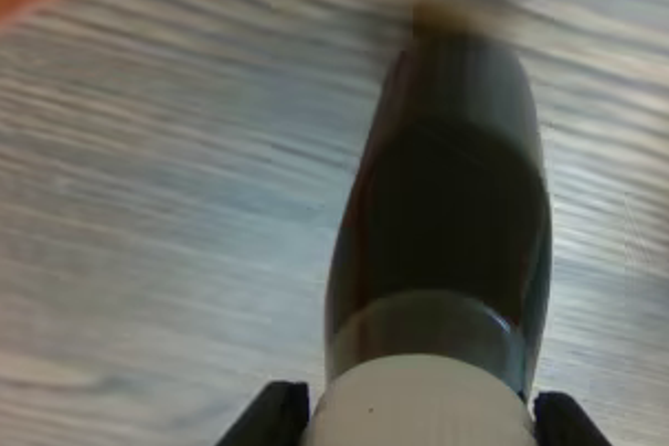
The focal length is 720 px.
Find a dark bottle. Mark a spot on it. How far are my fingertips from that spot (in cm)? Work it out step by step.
Where the fingertips would meet: at (410, 421), depth ≈ 9.5 cm
Dark bottle: at (440, 272), depth ≈ 10.1 cm
Forward = object depth − fingertip depth = 10.1 − 9.5 = 0.6 cm
Right of the fingertips ≈ 0.4 cm
Down from the fingertips ≈ -1.9 cm
Total distance = √(forward² + right² + down²) = √(0.6² + 0.4² + (-1.9)²) = 2.0 cm
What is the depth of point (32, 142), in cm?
19.9
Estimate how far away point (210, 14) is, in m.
0.177
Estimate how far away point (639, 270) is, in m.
0.211
